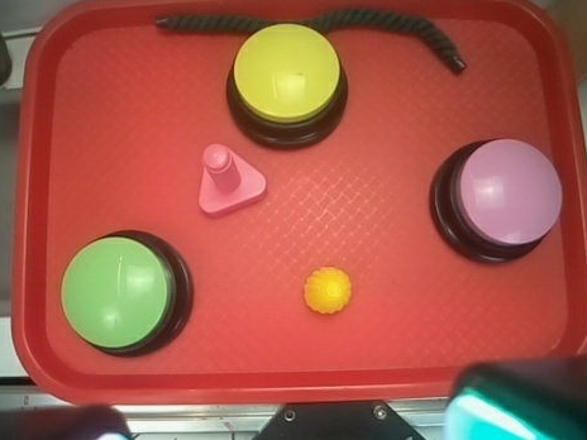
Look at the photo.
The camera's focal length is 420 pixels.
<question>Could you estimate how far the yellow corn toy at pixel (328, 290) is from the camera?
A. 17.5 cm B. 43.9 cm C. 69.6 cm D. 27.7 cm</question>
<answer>D</answer>
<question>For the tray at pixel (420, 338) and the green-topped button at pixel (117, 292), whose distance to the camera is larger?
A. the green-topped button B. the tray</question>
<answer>B</answer>
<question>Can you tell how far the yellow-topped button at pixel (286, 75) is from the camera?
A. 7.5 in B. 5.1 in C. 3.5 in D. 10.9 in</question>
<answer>D</answer>
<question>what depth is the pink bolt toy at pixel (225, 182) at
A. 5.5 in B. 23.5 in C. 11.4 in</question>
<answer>C</answer>
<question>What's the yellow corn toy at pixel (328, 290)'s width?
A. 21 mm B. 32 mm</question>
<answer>B</answer>
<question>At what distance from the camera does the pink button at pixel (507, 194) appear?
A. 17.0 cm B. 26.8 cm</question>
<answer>B</answer>
